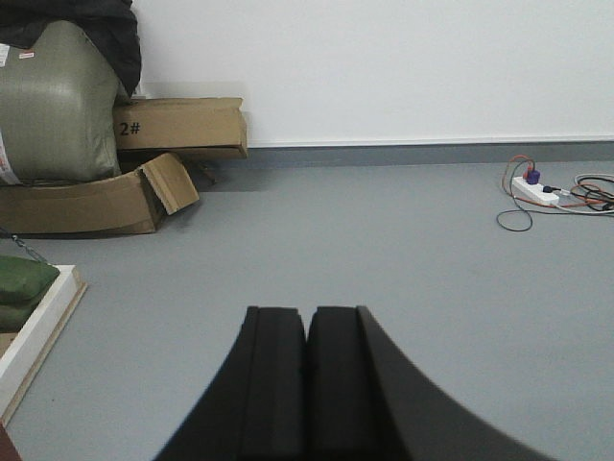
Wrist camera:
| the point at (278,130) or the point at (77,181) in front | the point at (77,181) |
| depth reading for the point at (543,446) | 104 cm |
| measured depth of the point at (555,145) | 223 cm |
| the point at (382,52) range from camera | 201 cm |
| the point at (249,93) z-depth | 211 cm |
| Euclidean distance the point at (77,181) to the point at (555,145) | 204 cm |
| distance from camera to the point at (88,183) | 165 cm |
